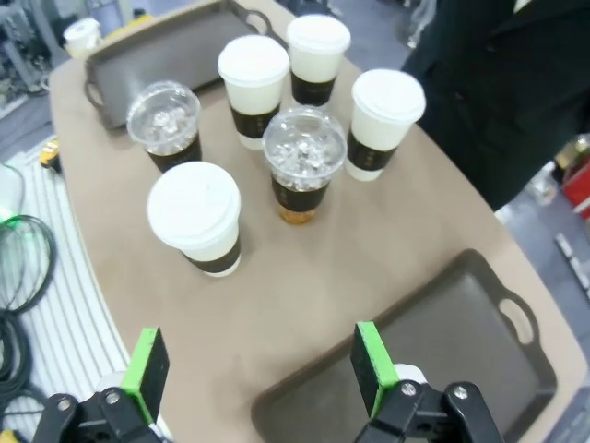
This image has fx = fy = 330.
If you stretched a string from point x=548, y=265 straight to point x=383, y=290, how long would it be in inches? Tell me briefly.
Roughly 66.9 in in a straight line.
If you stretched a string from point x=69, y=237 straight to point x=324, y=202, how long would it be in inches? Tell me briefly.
Roughly 21.0 in in a straight line.
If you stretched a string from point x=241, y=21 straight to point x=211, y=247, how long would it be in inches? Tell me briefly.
Roughly 24.3 in in a straight line.
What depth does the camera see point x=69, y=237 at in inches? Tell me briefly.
Roughly 23.4 in from the viewpoint.
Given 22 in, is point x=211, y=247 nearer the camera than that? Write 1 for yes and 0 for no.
1
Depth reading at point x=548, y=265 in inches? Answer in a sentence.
It's roughly 59.6 in from the lens.
